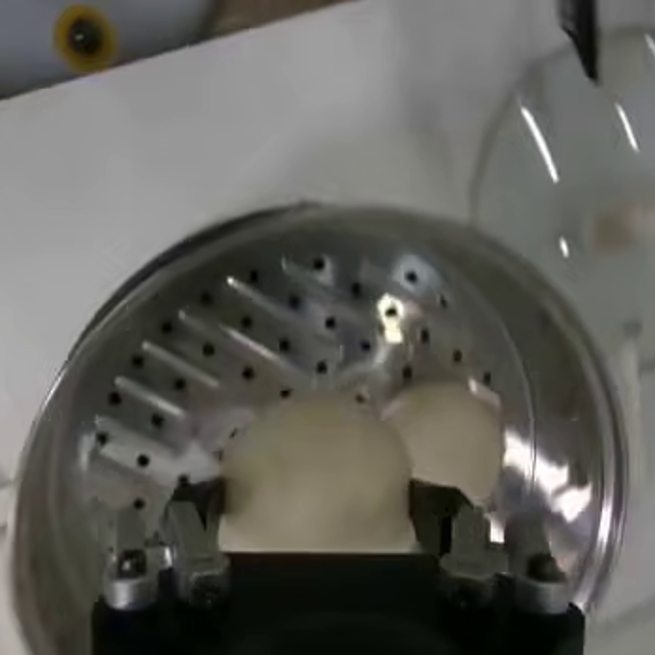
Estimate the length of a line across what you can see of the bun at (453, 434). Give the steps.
Real size ≈ 6.6 cm
Opposite edges: (392, 408), (501, 455)
Size in pixels = √((501 - 392)² + (455 - 408)²) = 119 px
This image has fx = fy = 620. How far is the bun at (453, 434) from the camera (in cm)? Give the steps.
Distance = focal length · real size / size in pixels = 620 · 6.6 / 119 = 34.4 cm
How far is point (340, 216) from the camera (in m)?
0.259
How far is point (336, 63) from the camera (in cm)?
45.5
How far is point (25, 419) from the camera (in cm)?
45.2
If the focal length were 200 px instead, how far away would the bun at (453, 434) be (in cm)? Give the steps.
Distance = focal length · real size / size in pixels = 200 · 6.6 / 119 = 11.1 cm
